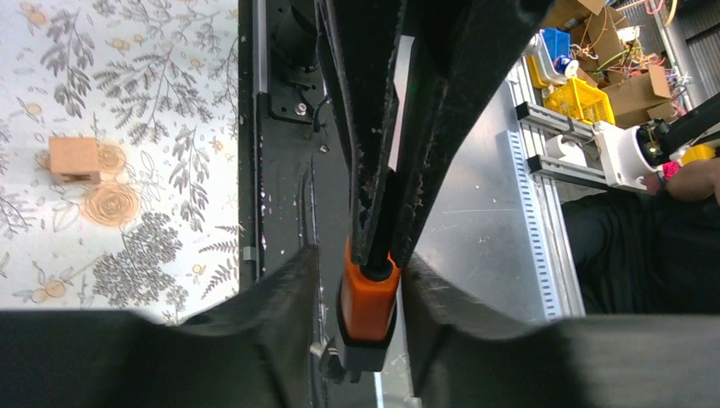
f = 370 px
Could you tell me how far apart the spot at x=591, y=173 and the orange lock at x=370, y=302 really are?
83.6 centimetres.
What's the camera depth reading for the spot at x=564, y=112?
246.3 centimetres.
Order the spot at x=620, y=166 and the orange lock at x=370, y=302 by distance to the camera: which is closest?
The orange lock at x=370, y=302.
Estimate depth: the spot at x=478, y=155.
60.6 centimetres.
